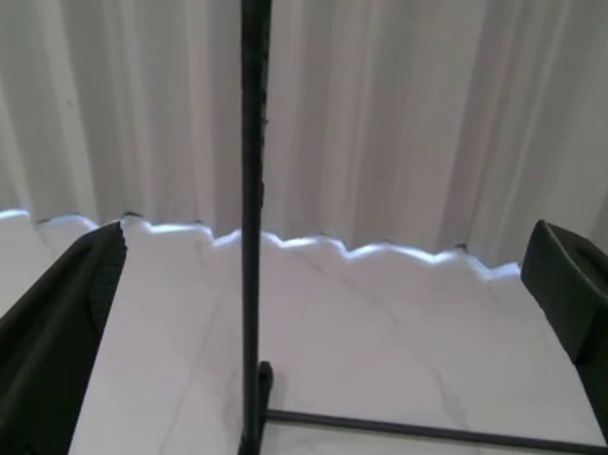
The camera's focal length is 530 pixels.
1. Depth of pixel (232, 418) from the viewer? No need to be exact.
99 centimetres.
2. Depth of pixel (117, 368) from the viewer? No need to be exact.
107 centimetres.
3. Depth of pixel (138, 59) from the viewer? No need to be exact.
128 centimetres.
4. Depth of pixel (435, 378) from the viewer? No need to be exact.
112 centimetres.
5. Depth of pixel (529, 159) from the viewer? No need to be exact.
132 centimetres.
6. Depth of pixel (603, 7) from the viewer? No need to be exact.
113 centimetres.
